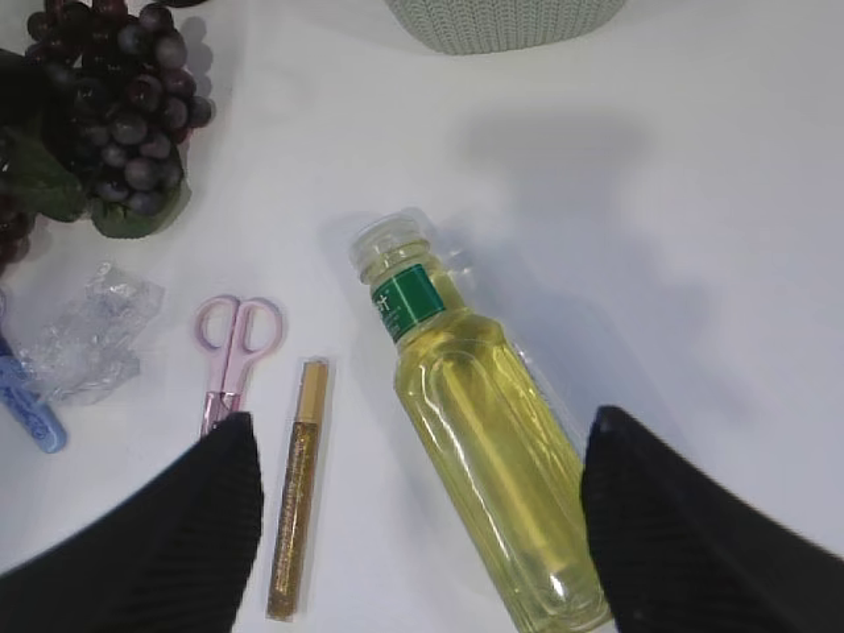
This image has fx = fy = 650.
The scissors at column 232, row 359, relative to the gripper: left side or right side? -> Left.
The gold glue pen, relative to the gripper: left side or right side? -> Left.
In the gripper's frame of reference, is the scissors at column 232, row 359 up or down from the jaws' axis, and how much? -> 11.2 cm down.
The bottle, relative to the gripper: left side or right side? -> Right.
